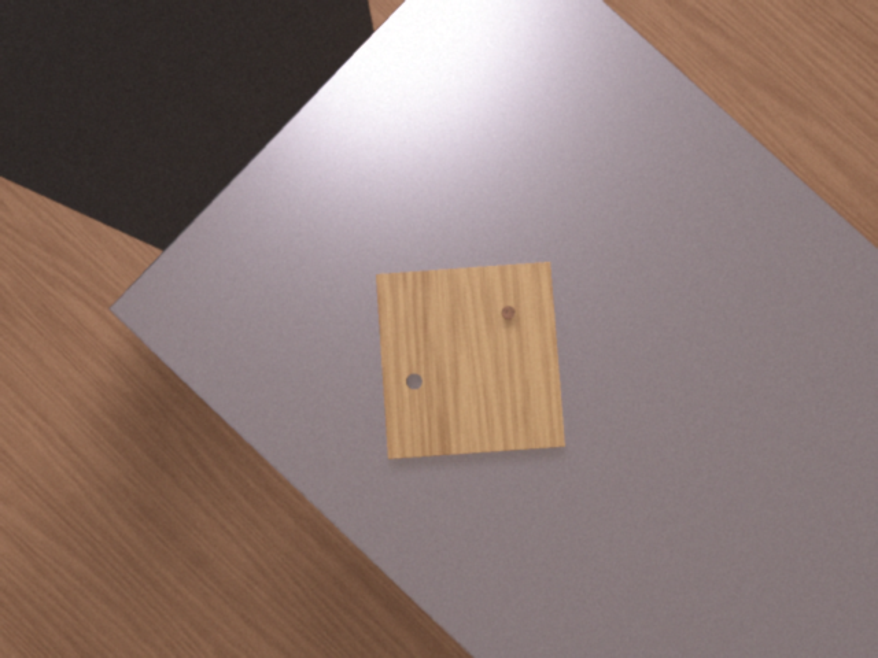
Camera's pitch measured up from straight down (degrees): 3 deg
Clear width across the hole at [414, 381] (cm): 1.5 cm
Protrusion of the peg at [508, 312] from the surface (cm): 0.9 cm
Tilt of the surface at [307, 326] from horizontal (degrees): 0 deg
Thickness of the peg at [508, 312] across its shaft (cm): 1.2 cm
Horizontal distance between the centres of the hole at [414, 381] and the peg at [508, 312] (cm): 10.2 cm
